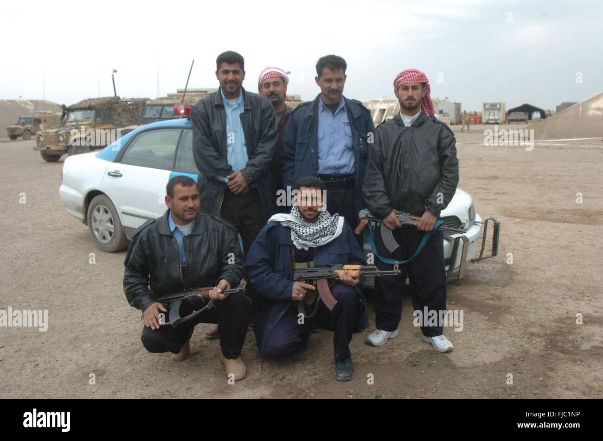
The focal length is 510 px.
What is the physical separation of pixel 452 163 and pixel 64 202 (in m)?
4.92

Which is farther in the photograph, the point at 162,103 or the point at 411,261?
the point at 162,103

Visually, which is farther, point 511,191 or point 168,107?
point 168,107

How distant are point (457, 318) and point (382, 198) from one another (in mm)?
1269

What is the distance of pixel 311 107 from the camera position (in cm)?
364

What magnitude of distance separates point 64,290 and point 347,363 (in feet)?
9.70

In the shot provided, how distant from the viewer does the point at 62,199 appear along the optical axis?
20.4ft

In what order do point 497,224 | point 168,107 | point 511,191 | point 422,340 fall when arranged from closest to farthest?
point 422,340
point 497,224
point 511,191
point 168,107

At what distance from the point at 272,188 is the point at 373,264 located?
926 mm

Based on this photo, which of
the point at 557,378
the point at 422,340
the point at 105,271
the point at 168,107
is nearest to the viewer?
the point at 557,378

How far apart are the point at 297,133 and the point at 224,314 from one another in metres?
1.39

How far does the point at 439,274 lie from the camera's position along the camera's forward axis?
3.38m

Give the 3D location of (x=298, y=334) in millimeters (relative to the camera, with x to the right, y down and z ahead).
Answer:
(-22, 717, 3207)

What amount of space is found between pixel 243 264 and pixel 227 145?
91cm

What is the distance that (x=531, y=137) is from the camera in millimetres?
22562

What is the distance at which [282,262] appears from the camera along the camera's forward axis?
10.6ft

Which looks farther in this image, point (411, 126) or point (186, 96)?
point (186, 96)

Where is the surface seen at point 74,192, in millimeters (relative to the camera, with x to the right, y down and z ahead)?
(-2670, -333, 5977)

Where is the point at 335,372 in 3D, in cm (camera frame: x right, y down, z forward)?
(20, 91, 305)

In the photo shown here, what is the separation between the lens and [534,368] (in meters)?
3.08

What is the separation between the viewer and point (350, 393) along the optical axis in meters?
2.87

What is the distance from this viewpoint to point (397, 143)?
3.32m
